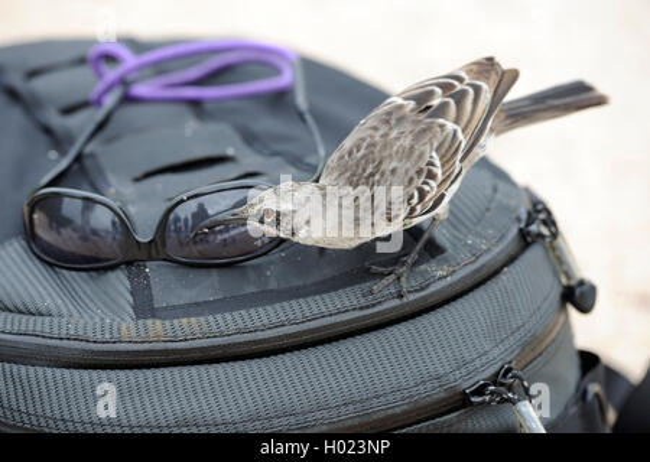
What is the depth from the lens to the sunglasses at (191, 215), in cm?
80.7
